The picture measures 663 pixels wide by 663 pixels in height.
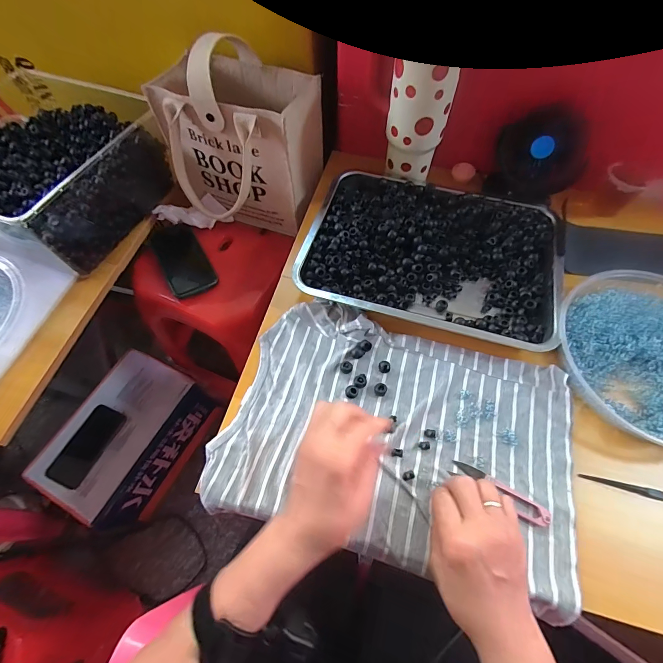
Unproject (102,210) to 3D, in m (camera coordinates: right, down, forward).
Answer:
(-0.351, -0.185, 0.533)

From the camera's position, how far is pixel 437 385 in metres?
0.427

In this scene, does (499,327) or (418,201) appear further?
(418,201)

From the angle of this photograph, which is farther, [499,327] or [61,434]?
[61,434]

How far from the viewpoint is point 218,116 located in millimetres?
487

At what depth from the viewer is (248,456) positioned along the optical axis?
39.2cm

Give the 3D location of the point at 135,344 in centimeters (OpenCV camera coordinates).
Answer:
(-51.4, 3.5, 91.2)

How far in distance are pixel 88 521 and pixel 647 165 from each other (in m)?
1.126

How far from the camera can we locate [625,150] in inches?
20.41

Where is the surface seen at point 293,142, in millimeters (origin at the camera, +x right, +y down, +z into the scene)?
(-55, -275, 508)

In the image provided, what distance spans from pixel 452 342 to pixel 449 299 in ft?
0.220

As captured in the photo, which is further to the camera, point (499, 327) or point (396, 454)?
point (499, 327)

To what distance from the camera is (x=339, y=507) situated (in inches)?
11.36

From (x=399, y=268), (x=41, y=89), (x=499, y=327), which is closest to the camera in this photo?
(x=499, y=327)

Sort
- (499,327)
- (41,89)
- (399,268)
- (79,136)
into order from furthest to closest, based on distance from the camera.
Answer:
(41,89) > (79,136) > (399,268) > (499,327)

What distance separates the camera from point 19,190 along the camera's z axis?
505 millimetres

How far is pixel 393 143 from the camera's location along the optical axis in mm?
523

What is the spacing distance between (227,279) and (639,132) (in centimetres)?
66.6

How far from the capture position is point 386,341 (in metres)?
0.454

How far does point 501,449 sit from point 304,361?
25.0cm

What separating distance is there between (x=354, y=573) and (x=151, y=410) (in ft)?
1.767

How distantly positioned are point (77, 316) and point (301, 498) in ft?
1.526

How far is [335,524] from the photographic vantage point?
0.289 m
